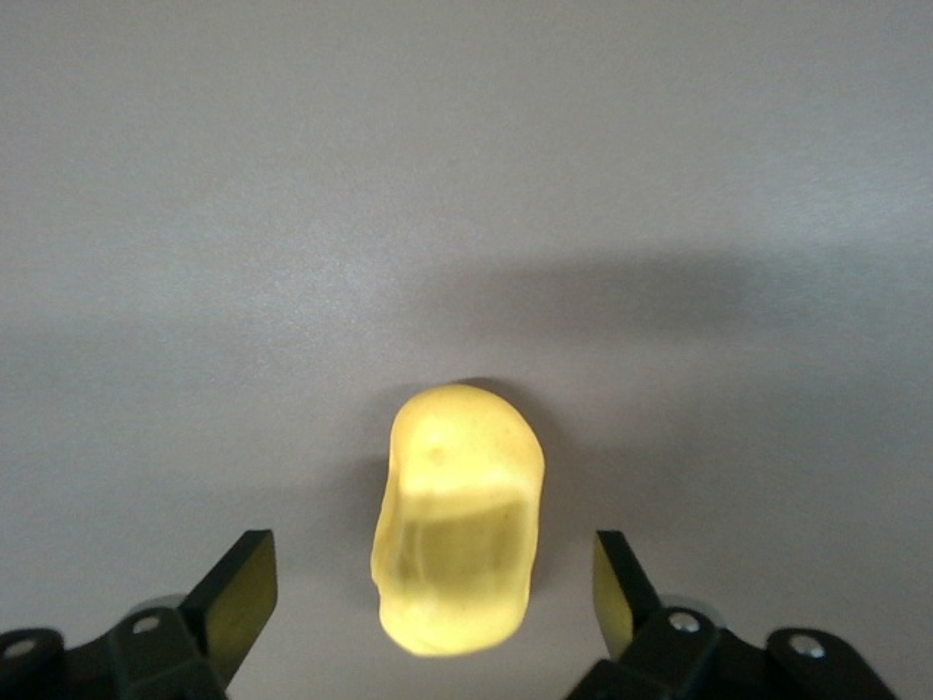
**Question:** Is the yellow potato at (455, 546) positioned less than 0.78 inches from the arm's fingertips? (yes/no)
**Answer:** yes

